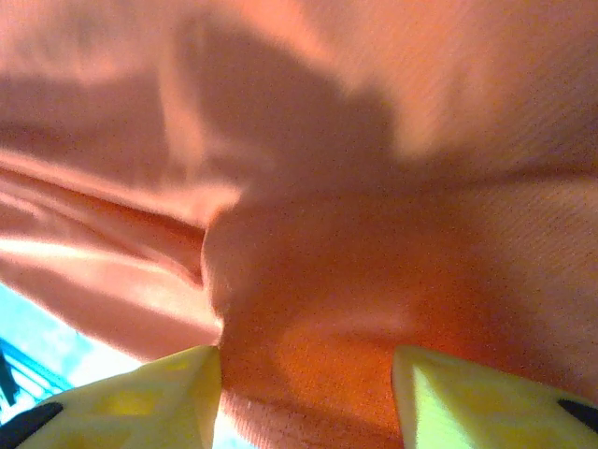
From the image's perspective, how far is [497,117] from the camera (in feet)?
0.243

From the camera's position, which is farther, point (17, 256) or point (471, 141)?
point (17, 256)

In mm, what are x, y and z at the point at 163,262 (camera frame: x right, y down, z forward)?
(-52, 13, 139)

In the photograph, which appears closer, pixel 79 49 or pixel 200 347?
pixel 200 347

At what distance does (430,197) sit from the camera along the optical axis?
8.6 centimetres

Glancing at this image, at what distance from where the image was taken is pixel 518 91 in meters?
0.071

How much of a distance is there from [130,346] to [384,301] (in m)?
0.154

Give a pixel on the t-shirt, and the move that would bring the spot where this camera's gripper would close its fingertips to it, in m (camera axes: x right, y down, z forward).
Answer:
(373,187), offset (0.017, -0.045, -0.002)

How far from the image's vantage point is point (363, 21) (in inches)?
3.08

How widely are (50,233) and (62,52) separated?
8.0 cm

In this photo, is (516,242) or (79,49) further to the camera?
(79,49)

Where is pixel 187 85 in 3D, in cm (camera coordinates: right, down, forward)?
(-3.5, -4.5, 11.4)

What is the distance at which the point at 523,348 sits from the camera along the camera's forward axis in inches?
3.37

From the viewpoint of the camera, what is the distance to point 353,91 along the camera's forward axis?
8.6 centimetres

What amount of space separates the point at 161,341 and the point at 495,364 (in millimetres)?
151

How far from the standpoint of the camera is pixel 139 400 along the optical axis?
71 millimetres

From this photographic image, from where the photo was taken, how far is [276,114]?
98 mm

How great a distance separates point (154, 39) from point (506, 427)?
0.137m
